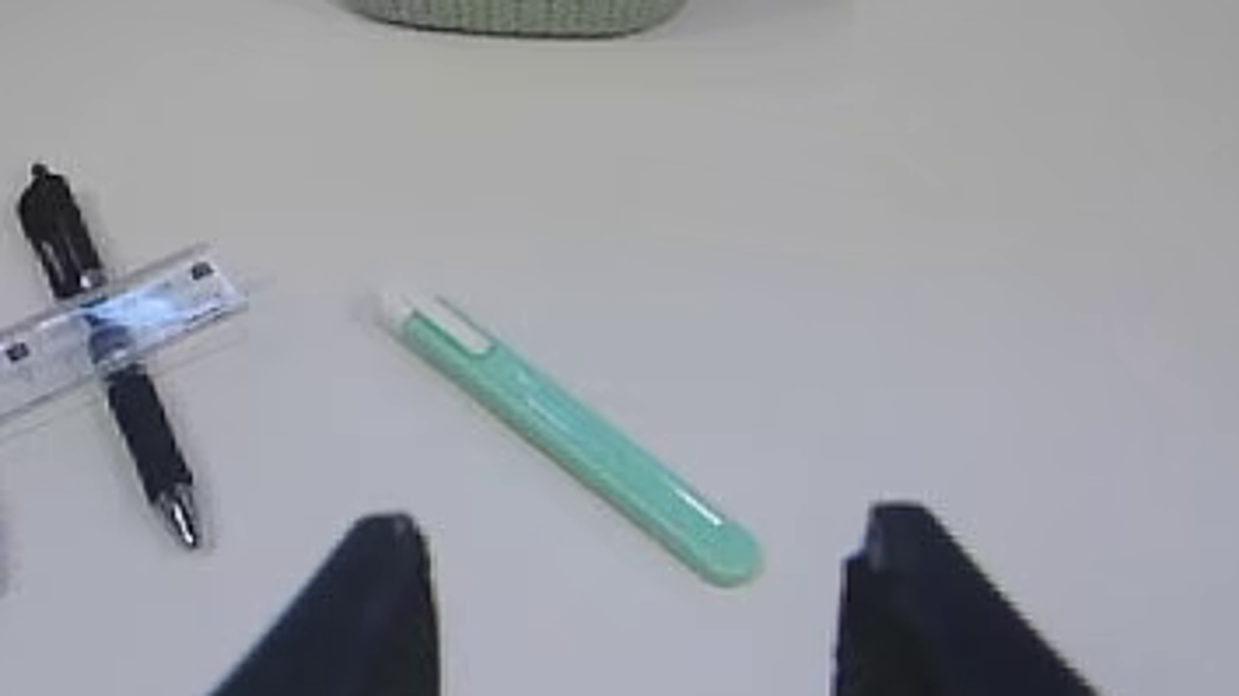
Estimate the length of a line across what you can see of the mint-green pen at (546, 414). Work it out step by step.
Actual size: about 12.6 cm
Opposite edges: (394, 295), (752, 576)
Size in pixels = sqrt((752 - 394)^2 + (576 - 295)^2) = 455 px
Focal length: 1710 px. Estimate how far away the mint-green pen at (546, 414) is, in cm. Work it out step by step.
Distance from the camera = focal length * actual size / size in pixels = 1710 * 12.6 / 455 = 47.4 cm
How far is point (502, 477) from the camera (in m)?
0.444
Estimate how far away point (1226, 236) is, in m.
0.531
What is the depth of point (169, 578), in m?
0.415
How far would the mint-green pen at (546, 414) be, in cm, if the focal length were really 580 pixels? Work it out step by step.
Distance from the camera = focal length * actual size / size in pixels = 580 * 12.6 / 455 = 16.1 cm
